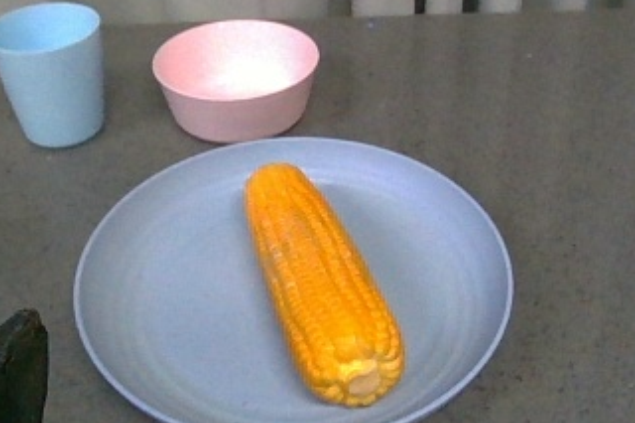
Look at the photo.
Relative to the TCP, is the plate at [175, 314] off to the right?
A. Yes
B. No

B

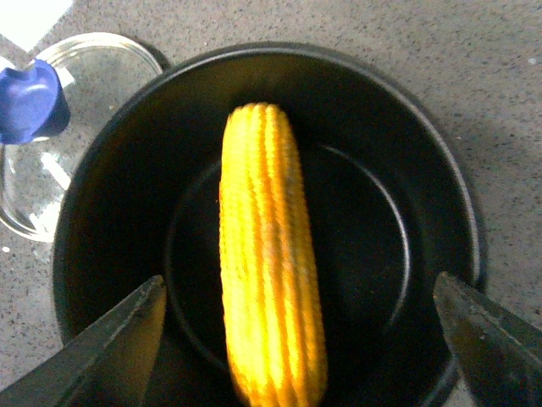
Relative to the TCP, is the pot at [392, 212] off to the right?
A. No
B. Yes

B

